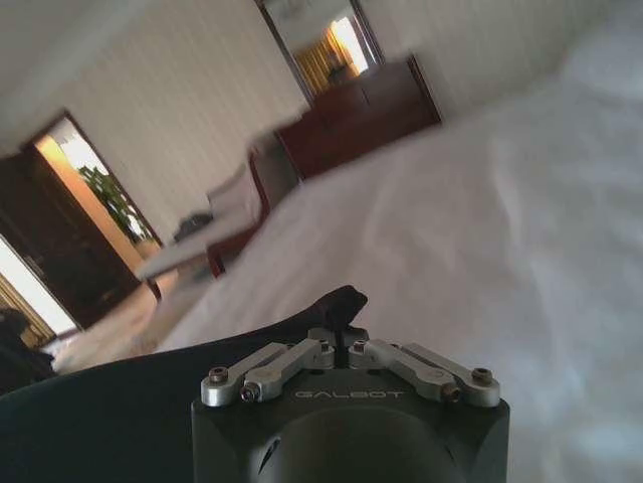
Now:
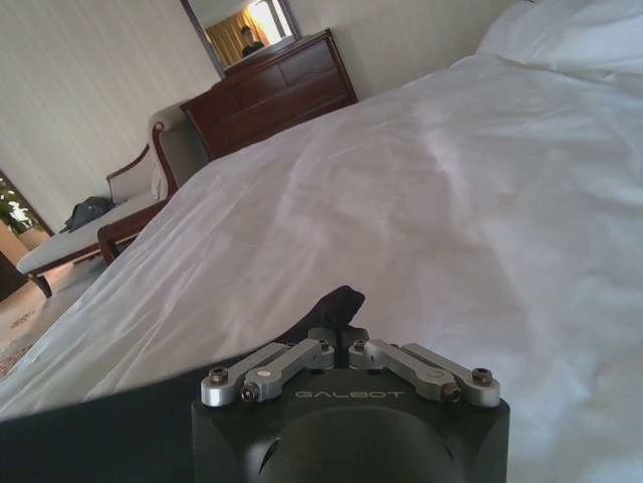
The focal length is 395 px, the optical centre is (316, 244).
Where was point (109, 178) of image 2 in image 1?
[209, 196]
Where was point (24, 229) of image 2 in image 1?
[139, 240]
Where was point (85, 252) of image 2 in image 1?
[190, 261]
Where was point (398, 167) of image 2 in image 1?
[465, 198]
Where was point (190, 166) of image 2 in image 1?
[281, 186]
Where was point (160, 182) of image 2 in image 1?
[253, 201]
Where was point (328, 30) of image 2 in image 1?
[411, 55]
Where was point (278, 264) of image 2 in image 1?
[361, 279]
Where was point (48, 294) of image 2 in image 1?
[159, 297]
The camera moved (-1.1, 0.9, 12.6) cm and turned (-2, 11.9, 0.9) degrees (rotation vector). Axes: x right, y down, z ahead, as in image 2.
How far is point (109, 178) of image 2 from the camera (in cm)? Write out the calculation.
Match in image 1: (209, 196)
Lens distortion: small
Corrected for the turn = (209, 196) rotated by (2, -11.9, -0.9) degrees = (112, 180)
Disparity in x = 112 - 109 = 3 px, too small to triangulate
Depth by eye ≈ 353.1 cm
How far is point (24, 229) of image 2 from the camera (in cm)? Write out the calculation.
Match in image 1: (139, 240)
Lens distortion: small
Corrected for the turn = (139, 240) rotated by (2, -11.9, -0.9) degrees = (28, 229)
Disparity in x = 28 - 24 = 4 px, too small to triangulate
Depth by eye ≈ 452.6 cm
